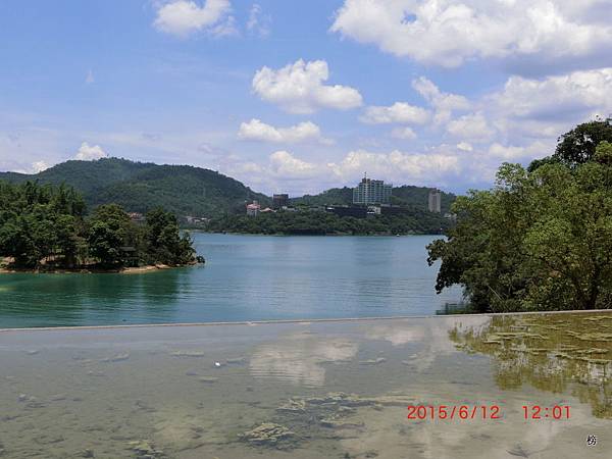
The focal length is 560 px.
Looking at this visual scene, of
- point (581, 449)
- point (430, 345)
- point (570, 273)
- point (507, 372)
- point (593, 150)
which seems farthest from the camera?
point (593, 150)

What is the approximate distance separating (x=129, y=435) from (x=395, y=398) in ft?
6.40

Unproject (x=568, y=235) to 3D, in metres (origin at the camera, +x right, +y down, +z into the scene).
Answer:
(5.03, 0.11, 10.81)

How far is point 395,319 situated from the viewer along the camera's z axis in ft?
25.3

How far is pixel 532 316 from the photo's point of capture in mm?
8055

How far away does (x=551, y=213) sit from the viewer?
11781 millimetres

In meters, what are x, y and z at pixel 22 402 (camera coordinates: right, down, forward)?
(-2.10, 1.28, 4.19)

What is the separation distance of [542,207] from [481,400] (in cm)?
930

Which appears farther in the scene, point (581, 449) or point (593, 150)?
point (593, 150)

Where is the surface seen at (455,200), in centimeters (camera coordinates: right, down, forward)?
(418, -81, 1581)

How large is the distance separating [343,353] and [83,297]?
33.9 metres

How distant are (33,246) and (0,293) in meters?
15.5

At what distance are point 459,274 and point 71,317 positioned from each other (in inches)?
751

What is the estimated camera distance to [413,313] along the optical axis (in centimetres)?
2898

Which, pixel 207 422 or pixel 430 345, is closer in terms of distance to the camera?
pixel 207 422

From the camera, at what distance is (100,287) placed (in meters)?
42.1

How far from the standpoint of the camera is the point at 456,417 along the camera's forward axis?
392 centimetres

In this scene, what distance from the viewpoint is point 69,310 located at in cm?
3038

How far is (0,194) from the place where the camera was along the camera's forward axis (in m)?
64.9

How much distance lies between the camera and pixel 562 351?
591 cm

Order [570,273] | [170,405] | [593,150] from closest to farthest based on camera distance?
[170,405] → [570,273] → [593,150]

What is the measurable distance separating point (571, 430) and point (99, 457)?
2.93 m

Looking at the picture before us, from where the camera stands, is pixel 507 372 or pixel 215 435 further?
pixel 507 372
